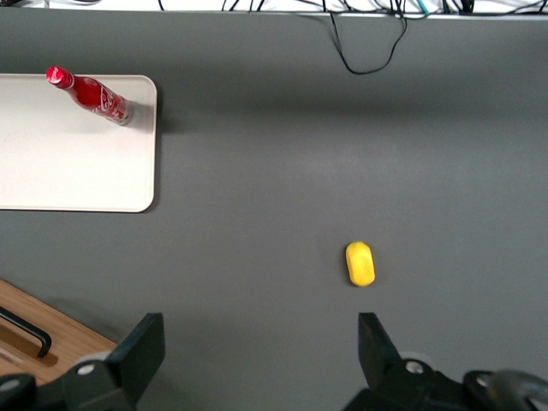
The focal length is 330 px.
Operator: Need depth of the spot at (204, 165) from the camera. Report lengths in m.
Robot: I'd say 0.647 metres.
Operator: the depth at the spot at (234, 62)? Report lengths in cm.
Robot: The depth is 64.9 centimetres.
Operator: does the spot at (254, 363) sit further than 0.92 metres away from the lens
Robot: No.
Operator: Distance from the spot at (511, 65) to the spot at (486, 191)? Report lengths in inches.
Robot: Somewhere around 9.9 inches.
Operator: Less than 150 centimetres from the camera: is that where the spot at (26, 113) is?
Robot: Yes.
